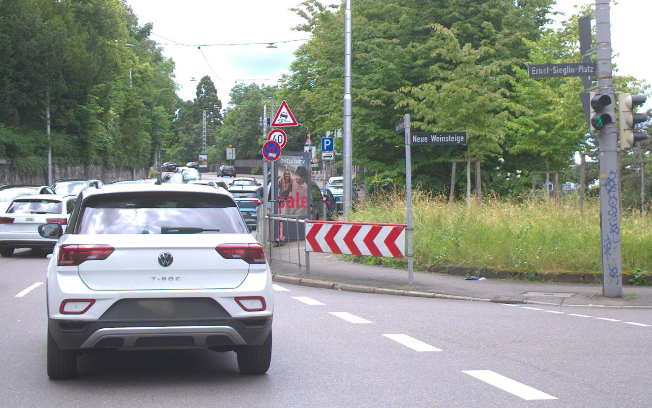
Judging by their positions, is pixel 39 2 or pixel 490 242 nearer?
pixel 490 242

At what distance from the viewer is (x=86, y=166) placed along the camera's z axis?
225ft

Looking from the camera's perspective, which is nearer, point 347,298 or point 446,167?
point 347,298

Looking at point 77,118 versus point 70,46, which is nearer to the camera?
point 70,46

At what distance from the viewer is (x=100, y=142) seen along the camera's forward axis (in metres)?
69.1

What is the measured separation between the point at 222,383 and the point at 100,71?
58990mm

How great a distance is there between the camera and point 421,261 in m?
22.6

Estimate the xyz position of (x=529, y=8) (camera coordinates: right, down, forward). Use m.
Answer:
(6.19, -5.92, 37.63)

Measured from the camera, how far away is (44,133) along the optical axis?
197ft

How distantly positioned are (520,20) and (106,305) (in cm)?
3083

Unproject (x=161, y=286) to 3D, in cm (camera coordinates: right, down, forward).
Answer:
(-117, 58, 877)

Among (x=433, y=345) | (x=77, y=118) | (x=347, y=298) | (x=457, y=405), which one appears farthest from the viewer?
(x=77, y=118)

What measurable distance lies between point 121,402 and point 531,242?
13.9 metres

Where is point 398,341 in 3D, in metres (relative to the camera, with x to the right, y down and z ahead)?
(0.74, 1.39, 12.60)

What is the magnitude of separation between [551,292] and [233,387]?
11015mm

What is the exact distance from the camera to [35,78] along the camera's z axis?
57.4 m

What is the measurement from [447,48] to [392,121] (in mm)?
3485

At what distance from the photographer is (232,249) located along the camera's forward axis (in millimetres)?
8923

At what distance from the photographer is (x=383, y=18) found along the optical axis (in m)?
41.2

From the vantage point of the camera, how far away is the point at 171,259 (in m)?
8.77

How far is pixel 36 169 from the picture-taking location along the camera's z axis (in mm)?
58130

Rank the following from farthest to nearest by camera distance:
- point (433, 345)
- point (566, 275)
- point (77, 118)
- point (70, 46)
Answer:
point (77, 118)
point (70, 46)
point (566, 275)
point (433, 345)

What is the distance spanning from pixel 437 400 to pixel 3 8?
4986 centimetres
